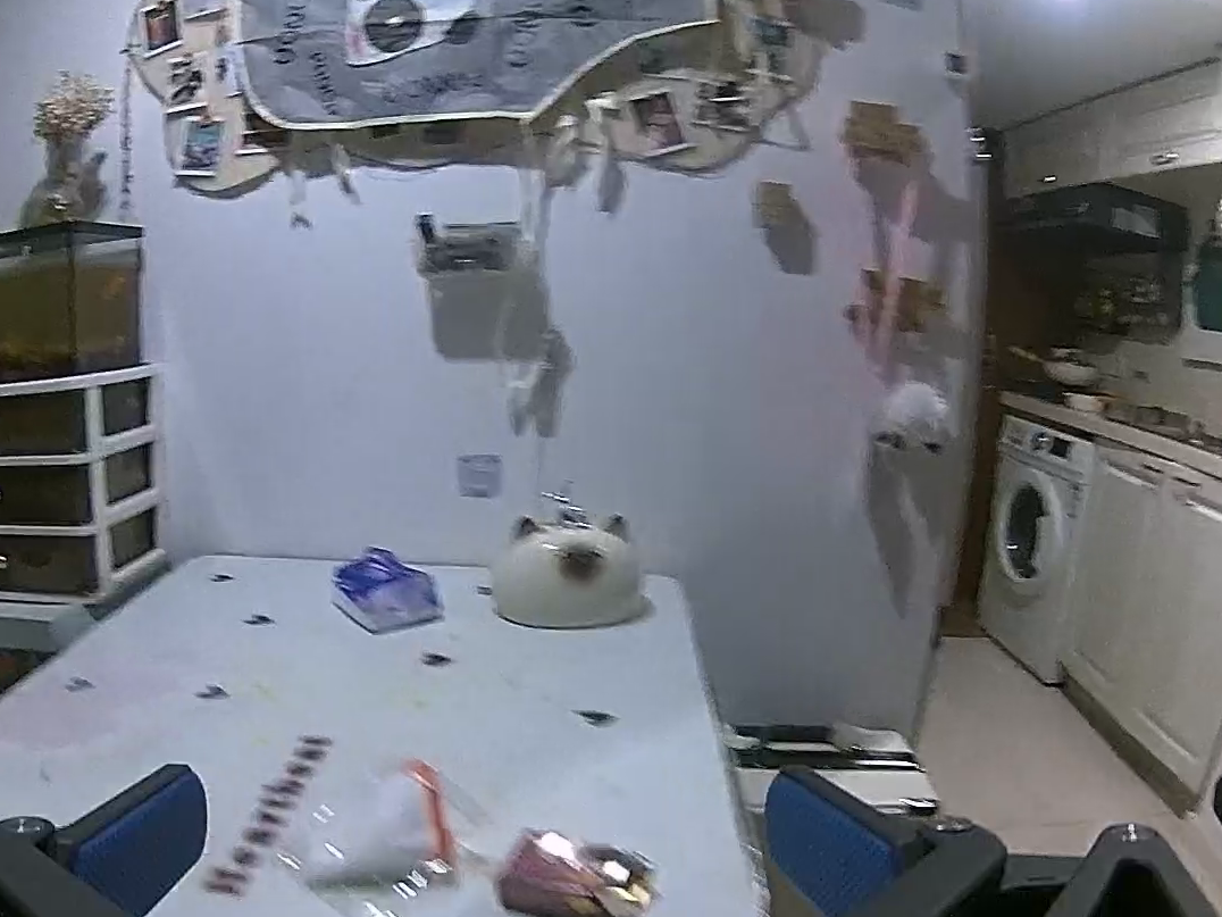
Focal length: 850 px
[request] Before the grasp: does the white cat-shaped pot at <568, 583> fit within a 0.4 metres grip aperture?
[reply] Yes
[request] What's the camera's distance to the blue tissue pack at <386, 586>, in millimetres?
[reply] Around 939 millimetres
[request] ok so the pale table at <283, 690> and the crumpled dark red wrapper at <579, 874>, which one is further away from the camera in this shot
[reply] The pale table
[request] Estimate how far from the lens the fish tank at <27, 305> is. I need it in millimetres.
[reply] Around 927 millimetres
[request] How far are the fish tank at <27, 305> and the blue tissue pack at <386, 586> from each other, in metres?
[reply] Around 0.592 metres
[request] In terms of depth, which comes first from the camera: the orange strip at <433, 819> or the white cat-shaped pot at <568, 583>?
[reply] The orange strip
